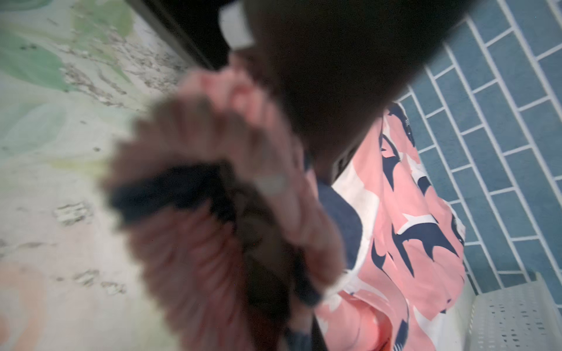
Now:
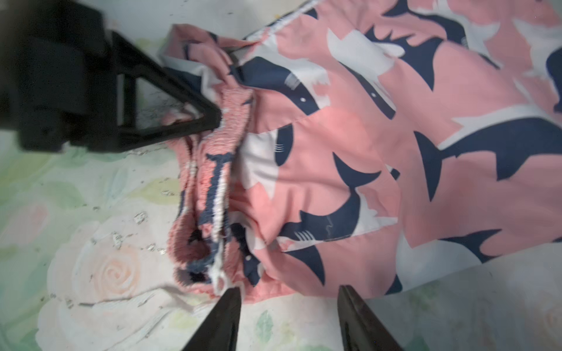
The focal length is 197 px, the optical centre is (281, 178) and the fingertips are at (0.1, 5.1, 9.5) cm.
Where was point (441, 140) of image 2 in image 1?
[399, 227]
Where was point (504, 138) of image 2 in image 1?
[423, 235]
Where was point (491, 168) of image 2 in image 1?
[422, 250]
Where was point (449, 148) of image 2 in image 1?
[402, 234]
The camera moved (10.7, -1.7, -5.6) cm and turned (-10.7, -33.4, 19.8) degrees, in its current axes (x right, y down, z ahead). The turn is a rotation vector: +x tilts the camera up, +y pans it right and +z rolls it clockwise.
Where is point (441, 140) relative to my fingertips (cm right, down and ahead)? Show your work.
In image 1: (399, 227)
Lens distortion: small
Corrected for the turn = (399, 227) rotated by (10.7, 33.4, -19.8) degrees = (701, 100)
Parallax in x = 701 - 441 = 260 px
Pixels from centre = 701 - 281 = 420 px
Depth = (focal length * move right - pixels from centre * move ahead) / parallax = (197 * 10.7 - 420 * (-5.6)) / 260 = (2107.9 - (-2352)) / 260 = 4459.9 / 260 = 17.2 cm
Right of the camera ≈ 14.0 cm
Down from the camera ≈ -3.1 cm
Offset = (right, down, depth) - fingertips = (14.0, -3.1, 17.2) - (0.1, 5.1, 9.5) = (13.9, -8.2, 7.7) cm
Between the fingers? no
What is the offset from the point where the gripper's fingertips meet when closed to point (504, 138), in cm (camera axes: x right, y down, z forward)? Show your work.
In image 1: (423, 235)
Lens distortion: small
Corrected for the turn = (423, 235) rotated by (10.7, 33.4, -19.8) degrees = (815, 91)
Parallax in x = 815 - 504 = 311 px
Pixels from centre = 815 - 281 = 534 px
Depth = (focal length * move right - pixels from centre * move ahead) / parallax = (197 * 10.7 - 534 * (-5.6)) / 311 = (2107.9 - (-2990.4)) / 311 = 5098.3 / 311 = 16.4 cm
Right of the camera = (x - centre x) * depth / focal length = (504 - 281) * 16.4 / 197 = 18.6 cm
Down from the camera = (y - centre y) * depth / focal length = (138 - 178) * 16.4 / 197 = -3.3 cm
Offset = (right, down, depth) - fingertips = (18.6, -3.3, 16.4) - (0.1, 5.1, 9.5) = (18.5, -8.4, 6.9) cm
Between the fingers? no
